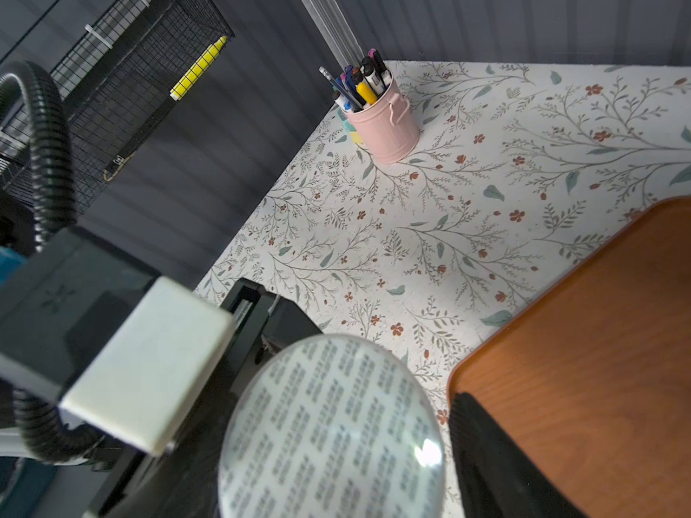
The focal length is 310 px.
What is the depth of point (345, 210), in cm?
56.1
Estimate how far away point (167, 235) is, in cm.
68.0
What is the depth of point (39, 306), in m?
0.066
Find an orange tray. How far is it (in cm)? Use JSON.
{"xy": [641, 381], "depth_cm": 26.0}
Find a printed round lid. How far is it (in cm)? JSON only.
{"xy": [332, 447], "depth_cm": 7.4}
